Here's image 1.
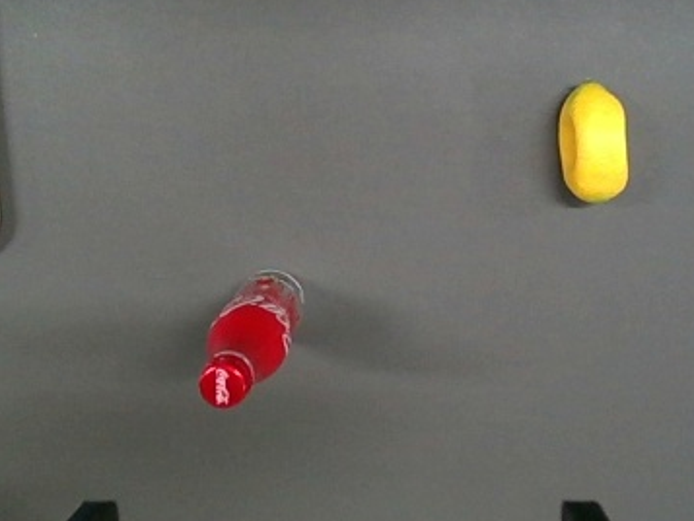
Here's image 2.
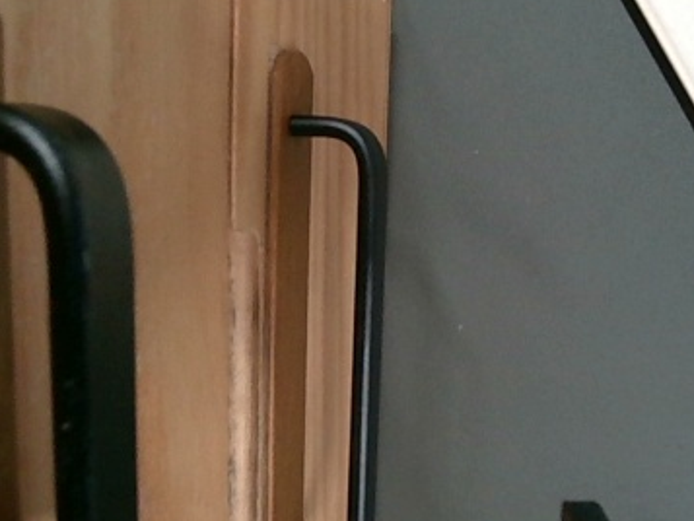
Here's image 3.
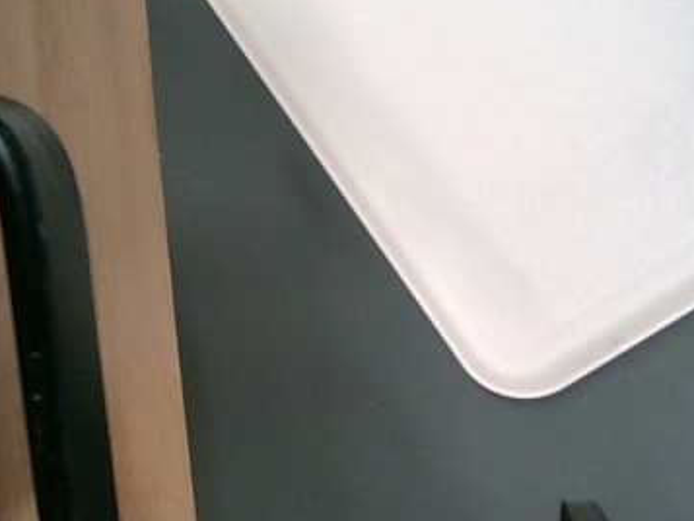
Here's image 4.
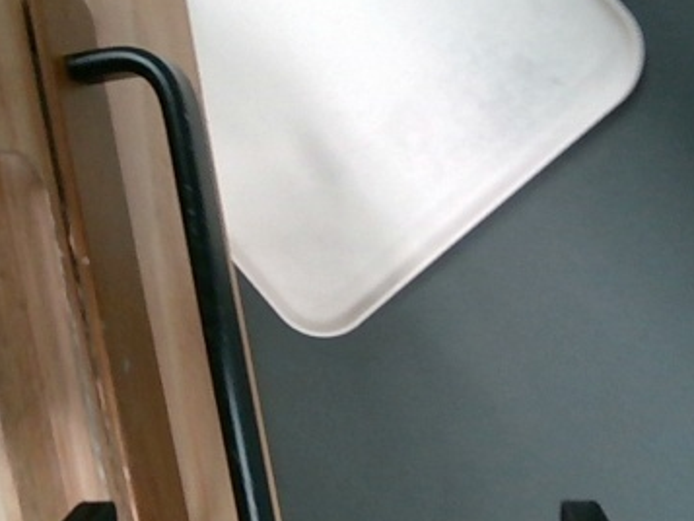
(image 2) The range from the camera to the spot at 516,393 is 37.8 centimeters.
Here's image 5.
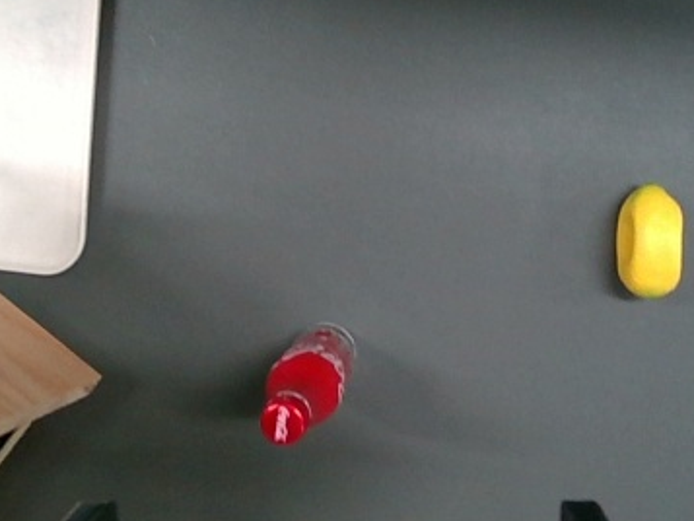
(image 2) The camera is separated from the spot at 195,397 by 21.4 centimeters.
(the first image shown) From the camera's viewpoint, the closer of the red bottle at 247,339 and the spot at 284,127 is the red bottle at 247,339.
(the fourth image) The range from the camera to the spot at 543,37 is 42.8 centimeters.
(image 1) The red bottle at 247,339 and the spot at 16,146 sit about 27.2 centimeters from each other.
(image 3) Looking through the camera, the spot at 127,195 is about 21.6 centimeters away.
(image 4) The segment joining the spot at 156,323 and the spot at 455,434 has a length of 29.0 centimeters.
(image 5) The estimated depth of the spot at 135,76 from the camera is 62.6 centimeters.
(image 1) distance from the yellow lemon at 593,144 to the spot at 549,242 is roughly 9.4 centimeters
